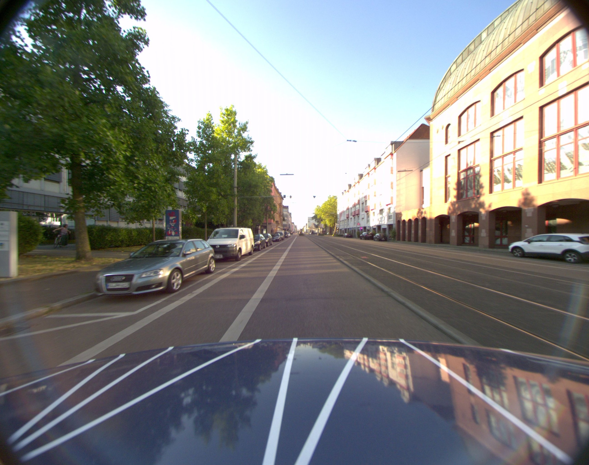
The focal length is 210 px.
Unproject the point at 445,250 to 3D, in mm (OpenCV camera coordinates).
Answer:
(16979, 1771, 23450)

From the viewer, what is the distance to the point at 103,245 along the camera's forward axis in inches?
563

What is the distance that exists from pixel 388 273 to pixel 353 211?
57.4 meters

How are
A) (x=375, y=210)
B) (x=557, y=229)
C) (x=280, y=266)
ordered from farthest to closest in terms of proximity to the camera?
(x=375, y=210) > (x=557, y=229) > (x=280, y=266)

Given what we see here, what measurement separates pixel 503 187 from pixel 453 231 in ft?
20.8

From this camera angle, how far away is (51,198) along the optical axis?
63.1 ft

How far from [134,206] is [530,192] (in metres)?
28.2

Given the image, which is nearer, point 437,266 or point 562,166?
point 437,266

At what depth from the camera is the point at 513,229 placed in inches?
756

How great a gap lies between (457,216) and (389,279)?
1966 centimetres

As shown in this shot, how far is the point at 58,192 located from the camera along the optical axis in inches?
783

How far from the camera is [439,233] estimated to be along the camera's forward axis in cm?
2890

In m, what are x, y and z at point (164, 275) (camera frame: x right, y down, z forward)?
(-3.38, 1.04, 5.33)

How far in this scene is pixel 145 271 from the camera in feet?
17.0

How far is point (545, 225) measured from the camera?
1695 cm

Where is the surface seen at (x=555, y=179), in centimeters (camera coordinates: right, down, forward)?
(1730, -369, 1379)

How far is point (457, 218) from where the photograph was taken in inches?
871

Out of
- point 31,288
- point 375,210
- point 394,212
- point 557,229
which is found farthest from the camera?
point 375,210

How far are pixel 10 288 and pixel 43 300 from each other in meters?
1.66

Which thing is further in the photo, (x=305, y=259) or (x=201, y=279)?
(x=305, y=259)

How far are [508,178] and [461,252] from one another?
760 cm

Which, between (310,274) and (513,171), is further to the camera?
(513,171)

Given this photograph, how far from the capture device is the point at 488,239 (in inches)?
726
